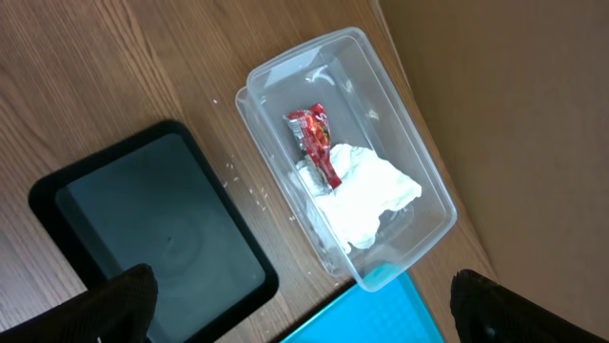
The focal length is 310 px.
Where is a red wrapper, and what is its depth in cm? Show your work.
Pixel: (309, 125)
Endpoints: (304, 110), (332, 188)
Apparent size = √((332 − 304)² + (188 − 110)²) = 83 px
Actual size ≈ 12.6 cm
Depth = focal length × actual size / apparent size = 310 × 12.6 / 83 = 47.1 cm
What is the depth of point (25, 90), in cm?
37.1
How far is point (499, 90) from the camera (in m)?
0.44
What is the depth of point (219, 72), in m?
0.46
